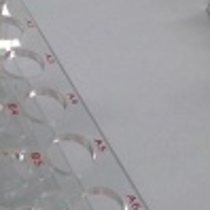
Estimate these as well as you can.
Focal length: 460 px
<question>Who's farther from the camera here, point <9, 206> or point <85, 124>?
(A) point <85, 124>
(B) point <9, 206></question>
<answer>(A) point <85, 124></answer>
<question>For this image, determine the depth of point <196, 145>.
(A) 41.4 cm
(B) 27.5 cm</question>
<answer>(B) 27.5 cm</answer>
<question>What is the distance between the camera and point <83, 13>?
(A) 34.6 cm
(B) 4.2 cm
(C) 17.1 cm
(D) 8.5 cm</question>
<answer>(A) 34.6 cm</answer>
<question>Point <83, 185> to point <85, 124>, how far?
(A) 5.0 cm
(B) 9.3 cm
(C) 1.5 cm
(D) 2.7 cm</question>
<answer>(D) 2.7 cm</answer>
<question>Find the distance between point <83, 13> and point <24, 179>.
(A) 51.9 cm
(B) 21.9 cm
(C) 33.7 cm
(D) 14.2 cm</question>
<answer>(B) 21.9 cm</answer>
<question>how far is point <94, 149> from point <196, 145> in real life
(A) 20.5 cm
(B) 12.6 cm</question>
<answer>(B) 12.6 cm</answer>
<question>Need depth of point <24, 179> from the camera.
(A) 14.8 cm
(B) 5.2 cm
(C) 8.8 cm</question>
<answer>(A) 14.8 cm</answer>
